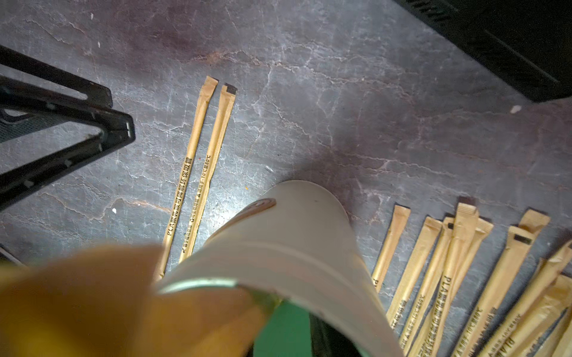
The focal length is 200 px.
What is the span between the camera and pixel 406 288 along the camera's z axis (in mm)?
195

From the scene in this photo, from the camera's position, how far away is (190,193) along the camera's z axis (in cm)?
22.8

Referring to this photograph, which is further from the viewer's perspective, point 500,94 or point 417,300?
point 417,300

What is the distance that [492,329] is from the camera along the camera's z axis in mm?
186

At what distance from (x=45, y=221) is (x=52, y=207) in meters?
0.024

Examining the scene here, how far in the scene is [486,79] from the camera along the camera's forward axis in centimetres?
16.7

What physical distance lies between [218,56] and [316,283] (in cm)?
21.7

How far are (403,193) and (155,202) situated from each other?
0.269m

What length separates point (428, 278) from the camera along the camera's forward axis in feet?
0.624

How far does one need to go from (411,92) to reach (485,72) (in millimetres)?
57

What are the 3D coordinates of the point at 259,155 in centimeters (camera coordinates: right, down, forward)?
(-2.4, -1.9, 20.9)

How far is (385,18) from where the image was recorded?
17.5cm

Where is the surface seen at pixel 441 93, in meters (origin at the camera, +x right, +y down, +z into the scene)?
(0.138, -0.066, 0.174)

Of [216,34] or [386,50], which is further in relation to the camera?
[216,34]

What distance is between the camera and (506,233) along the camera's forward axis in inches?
6.98

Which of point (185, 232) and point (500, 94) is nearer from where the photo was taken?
point (500, 94)

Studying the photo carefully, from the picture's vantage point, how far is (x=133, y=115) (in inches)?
9.07

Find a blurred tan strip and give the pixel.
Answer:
(92, 294)
